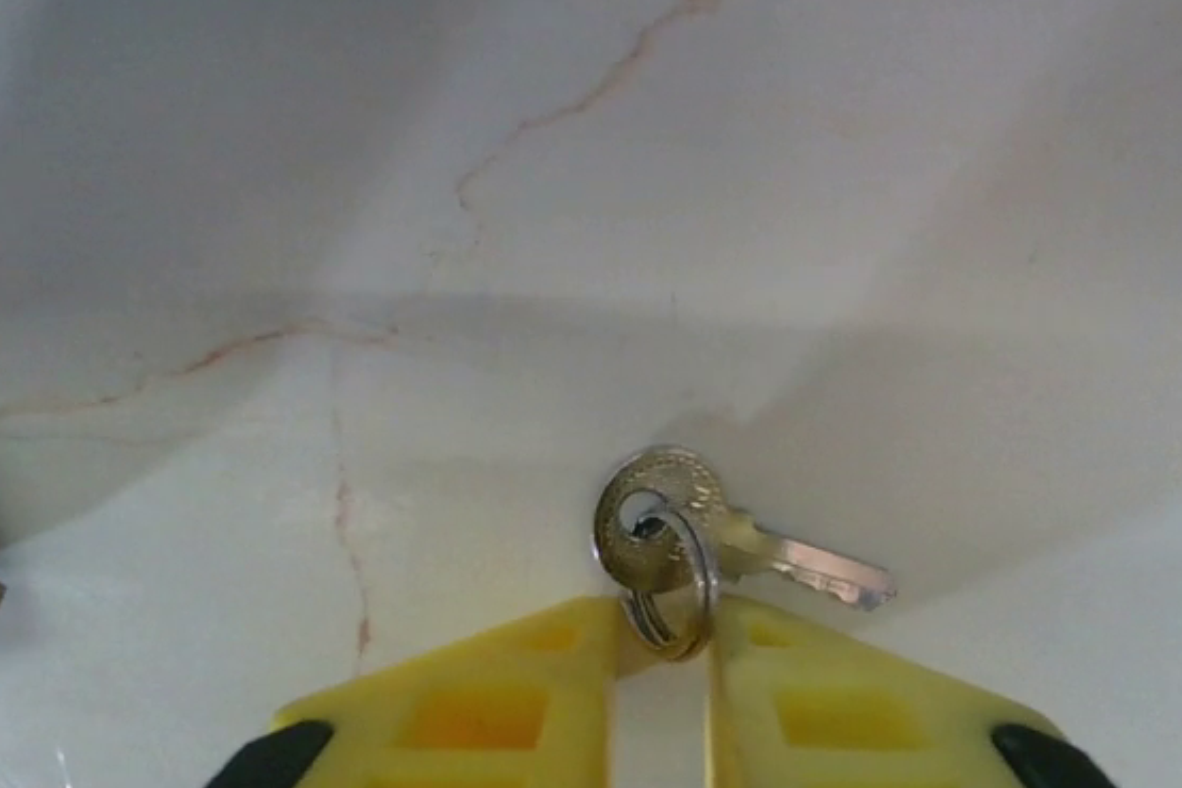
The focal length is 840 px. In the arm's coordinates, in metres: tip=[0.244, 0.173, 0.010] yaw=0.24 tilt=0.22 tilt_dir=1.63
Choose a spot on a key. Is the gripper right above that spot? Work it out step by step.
Key: at (723, 539)
Spot straight below the gripper: (661, 633)
Gap right in the picture ≈ 0.006 m
Gap up in the picture ≈ 0.012 m
Picture right, in the arm's axes = (cos(yaw), sin(yaw)) = (cos(0.24), sin(0.24)) = (0.971, 0.238)
Picture up, in the arm's axes = (-sin(yaw), cos(yaw)) = (-0.238, 0.971)
Move = gap right × picture right + gap up × picture up = 0.006 × (0.971, 0.238) + 0.012 × (-0.238, 0.971) = (0.003, 0.013) m
Goal = tip + move = (0.244, 0.173) + (0.003, 0.013) = (0.247, 0.186) m
Distance to move = √(0.003² + 0.013²) = 0.013 m
Lined up (within 0.02 m)? 0.013 < 0.02, so yes
